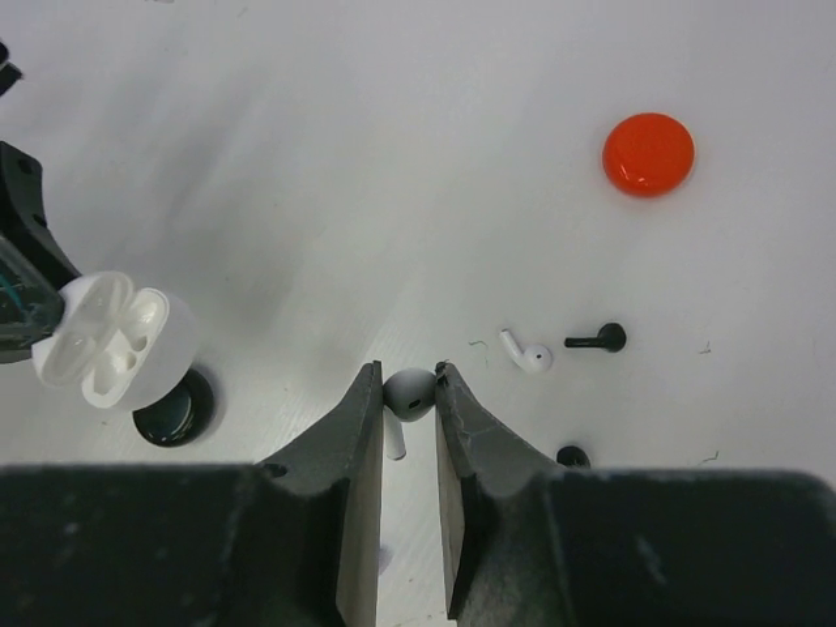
In reality, the red disc at pixel (x=648, y=150) is 5 centimeters wide.
The white stemmed earbud at pixel (x=410, y=388) lies at a distance from the white charging case at pixel (x=126, y=342) of about 11 centimeters.
Measured from the camera, the red disc at pixel (x=648, y=150) is 28 centimeters away.
